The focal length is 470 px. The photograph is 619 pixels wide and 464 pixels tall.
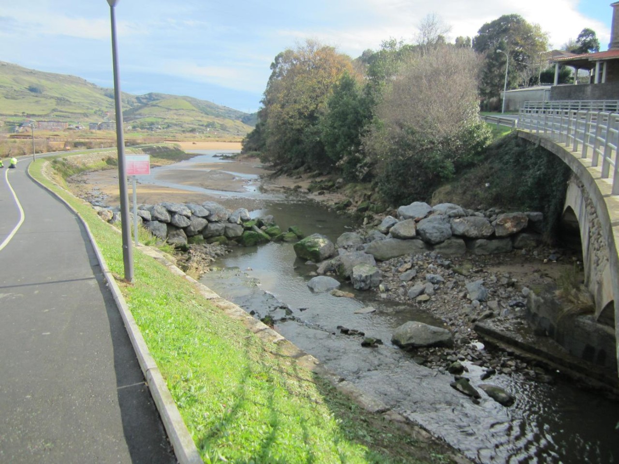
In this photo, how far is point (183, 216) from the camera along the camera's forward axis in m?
25.5

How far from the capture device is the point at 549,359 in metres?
11.7

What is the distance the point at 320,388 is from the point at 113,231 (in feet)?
46.6

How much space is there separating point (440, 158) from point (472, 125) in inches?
121

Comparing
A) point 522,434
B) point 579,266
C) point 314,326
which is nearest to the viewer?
point 522,434

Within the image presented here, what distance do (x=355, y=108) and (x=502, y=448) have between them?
33.5 metres

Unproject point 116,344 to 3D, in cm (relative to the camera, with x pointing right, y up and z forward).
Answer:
(-310, -181, 751)

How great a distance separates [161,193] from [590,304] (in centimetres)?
3334

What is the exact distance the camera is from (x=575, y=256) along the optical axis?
731 inches

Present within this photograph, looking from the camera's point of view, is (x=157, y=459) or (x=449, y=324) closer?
(x=157, y=459)

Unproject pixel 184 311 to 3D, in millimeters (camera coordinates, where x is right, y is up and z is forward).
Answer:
(-2672, -1711, 9992)

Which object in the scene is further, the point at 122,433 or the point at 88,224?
the point at 88,224

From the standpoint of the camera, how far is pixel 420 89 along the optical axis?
29938 mm

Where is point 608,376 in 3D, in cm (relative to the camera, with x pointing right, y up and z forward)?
(679, -328, 1061)

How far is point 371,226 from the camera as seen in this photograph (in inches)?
1134

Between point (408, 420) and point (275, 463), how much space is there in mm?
4898

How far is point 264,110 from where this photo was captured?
253 feet

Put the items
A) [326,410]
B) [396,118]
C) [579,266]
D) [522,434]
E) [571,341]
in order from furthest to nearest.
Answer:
[396,118] > [579,266] > [571,341] > [522,434] > [326,410]

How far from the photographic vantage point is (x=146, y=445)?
5.09 meters

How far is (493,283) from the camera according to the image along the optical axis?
55.3 ft

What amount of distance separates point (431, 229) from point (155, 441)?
17.4 metres

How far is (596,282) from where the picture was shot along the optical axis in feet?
37.0
